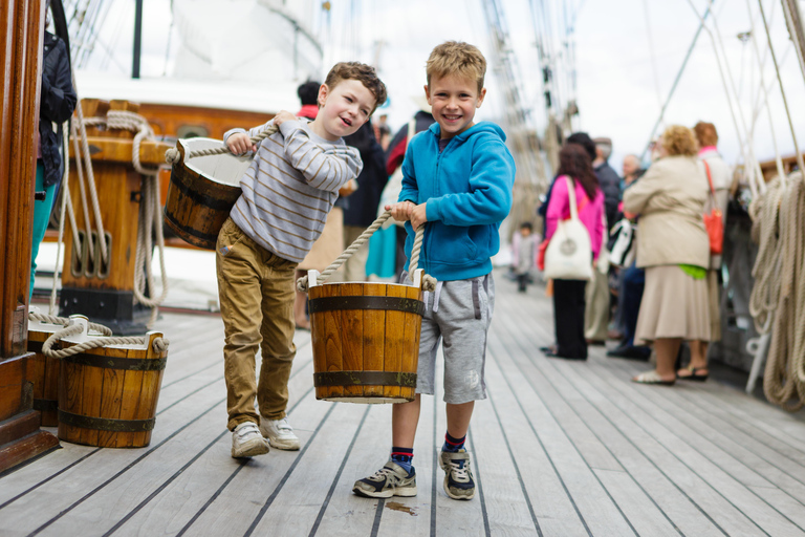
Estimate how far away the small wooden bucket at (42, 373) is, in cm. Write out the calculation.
Edge pixels: (46, 323), (41, 425)
Real span ≈ 35.9 cm
Span in pixels = √((46 - 41)² + (425 - 323)²) = 102 px
Focal length ≈ 760 px
Distance = focal length × real span / span in pixels = 760 × 35.9 / 102 = 267.5 cm
